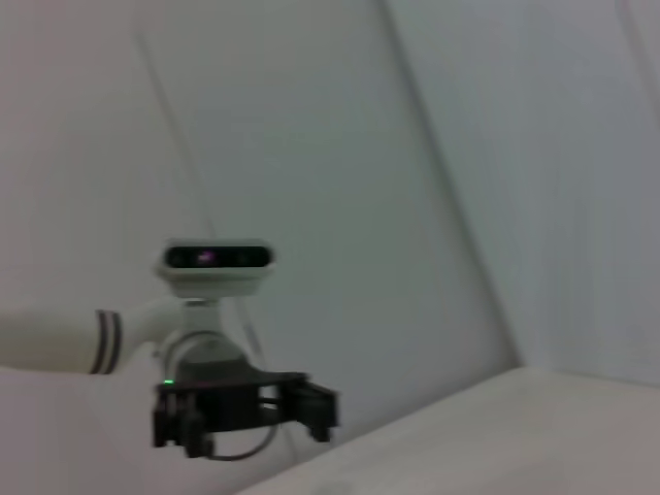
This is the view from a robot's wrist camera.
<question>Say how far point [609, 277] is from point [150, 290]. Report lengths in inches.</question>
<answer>22.3 in.</answer>
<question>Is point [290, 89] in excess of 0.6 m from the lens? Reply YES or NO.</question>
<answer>YES.</answer>
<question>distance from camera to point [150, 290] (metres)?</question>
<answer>0.830 m.</answer>
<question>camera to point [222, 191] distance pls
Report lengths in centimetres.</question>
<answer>86.1 cm.</answer>
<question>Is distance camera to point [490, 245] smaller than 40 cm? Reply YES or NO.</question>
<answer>NO.</answer>
